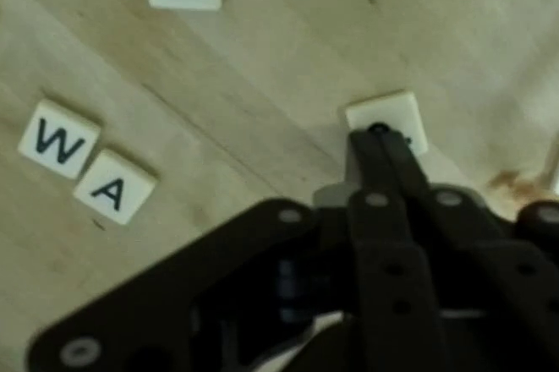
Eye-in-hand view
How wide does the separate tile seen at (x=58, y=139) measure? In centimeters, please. Roughly 1.9 cm.
